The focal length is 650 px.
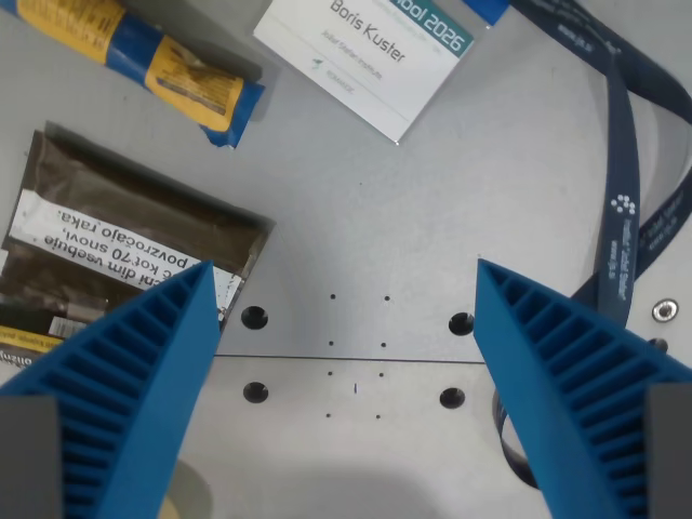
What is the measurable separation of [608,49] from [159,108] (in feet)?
0.834

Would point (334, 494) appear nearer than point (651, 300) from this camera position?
No

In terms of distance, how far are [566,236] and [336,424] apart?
0.679 feet

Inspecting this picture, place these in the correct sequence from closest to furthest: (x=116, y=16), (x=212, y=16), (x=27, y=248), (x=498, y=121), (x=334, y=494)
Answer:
(x=116, y=16), (x=212, y=16), (x=498, y=121), (x=27, y=248), (x=334, y=494)

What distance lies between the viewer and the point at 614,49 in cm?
36.3

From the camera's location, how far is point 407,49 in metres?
0.368

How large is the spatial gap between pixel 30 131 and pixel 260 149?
13.3 centimetres

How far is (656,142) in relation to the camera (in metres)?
0.390

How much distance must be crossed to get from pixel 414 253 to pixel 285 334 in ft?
0.342

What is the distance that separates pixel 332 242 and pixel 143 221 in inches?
4.60

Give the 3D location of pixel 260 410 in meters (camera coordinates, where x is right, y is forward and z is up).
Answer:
(-0.064, 0.470, -0.103)

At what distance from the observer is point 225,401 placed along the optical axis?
18.37 inches

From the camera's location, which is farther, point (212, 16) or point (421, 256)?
point (421, 256)

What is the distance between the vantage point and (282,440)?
1.579 ft

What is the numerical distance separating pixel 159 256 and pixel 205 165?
66mm

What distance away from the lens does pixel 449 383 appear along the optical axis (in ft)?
1.513

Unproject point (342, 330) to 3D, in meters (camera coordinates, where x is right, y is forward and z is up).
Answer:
(-0.005, 0.444, -0.044)

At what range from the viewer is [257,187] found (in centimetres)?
40.2

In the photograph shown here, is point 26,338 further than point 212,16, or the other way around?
point 26,338

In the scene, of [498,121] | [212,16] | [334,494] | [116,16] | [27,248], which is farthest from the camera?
[334,494]

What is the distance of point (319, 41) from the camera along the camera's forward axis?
0.366 metres

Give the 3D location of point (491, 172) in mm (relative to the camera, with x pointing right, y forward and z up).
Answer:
(86, 399, 57)

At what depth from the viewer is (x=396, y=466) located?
19.39 inches
